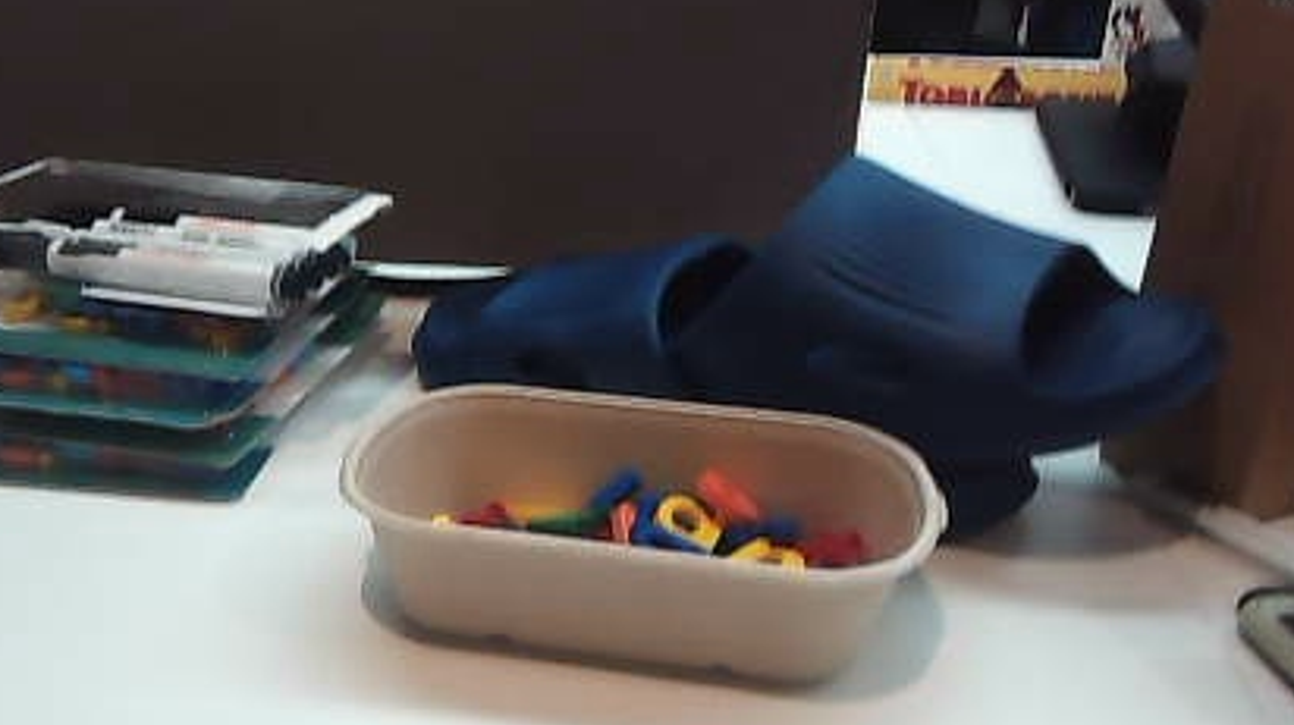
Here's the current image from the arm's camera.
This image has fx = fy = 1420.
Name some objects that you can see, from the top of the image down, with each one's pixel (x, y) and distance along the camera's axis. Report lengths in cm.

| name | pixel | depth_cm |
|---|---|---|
| yellow Toblerone box | [912, 80] | 122.4 |
| dark blue slide sandal | [884, 299] | 50.3 |
| dark blue slide sandal | [588, 321] | 57.9 |
| beige oval container | [460, 447] | 52.3 |
| dark blue slide sandal | [978, 494] | 51.9 |

